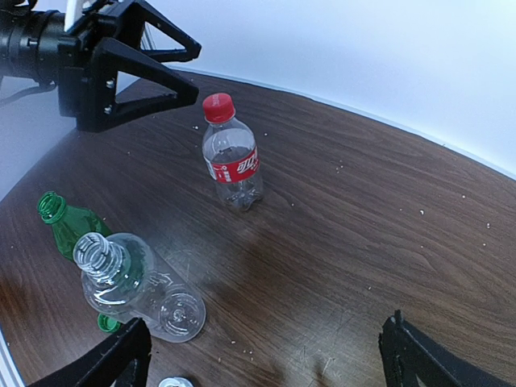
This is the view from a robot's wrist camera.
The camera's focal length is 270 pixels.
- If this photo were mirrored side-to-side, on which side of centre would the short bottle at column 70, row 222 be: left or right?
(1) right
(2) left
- 1
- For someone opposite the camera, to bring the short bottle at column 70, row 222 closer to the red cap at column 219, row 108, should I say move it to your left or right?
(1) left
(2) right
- 1
